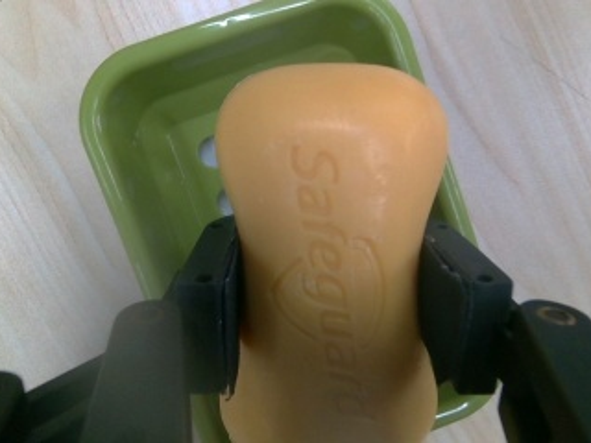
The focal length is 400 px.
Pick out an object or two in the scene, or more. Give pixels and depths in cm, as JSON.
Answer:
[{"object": "soap", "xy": [333, 213], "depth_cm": 7.6}, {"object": "green dish", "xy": [120, 119], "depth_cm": 11.0}]

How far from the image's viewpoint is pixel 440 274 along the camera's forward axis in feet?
0.258

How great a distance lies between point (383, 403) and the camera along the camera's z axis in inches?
3.35

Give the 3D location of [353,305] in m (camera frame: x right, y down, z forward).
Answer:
(0.012, 0.017, 0.080)

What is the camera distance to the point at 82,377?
65mm

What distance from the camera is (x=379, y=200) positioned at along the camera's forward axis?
7.6cm

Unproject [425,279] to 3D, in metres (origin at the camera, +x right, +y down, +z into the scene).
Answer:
(0.027, 0.012, 0.085)

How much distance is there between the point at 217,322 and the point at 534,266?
132 millimetres

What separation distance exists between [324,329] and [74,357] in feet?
0.344

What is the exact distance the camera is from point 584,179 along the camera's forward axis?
0.503ft

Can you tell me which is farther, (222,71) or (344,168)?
(222,71)

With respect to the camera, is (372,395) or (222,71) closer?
(372,395)

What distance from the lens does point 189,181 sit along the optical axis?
134 mm

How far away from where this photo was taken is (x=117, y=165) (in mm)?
104

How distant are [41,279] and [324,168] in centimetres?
11.6

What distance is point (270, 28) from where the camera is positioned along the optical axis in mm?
112

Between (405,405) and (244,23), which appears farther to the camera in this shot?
(244,23)

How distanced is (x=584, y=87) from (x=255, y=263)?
0.484 feet
